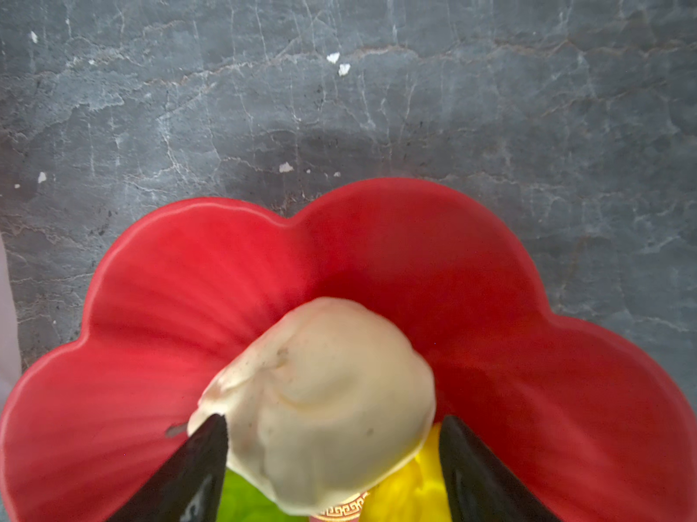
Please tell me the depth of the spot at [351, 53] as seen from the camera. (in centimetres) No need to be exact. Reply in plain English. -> From where the picture was taken, the spot at [351, 53] is about 14 cm away.
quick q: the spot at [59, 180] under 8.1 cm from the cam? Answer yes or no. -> no
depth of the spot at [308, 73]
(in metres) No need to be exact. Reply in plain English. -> The estimated depth of the spot at [308, 73] from the camera is 0.14 m.
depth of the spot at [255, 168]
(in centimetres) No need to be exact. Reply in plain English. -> From the lens, the spot at [255, 168] is about 15 cm away.
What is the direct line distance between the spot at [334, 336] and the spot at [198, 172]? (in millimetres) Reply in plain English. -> A straight line from the spot at [334, 336] to the spot at [198, 172] would be 109 mm long.
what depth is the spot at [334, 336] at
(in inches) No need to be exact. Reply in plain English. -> In camera coordinates, the spot at [334, 336] has a depth of 4 in.
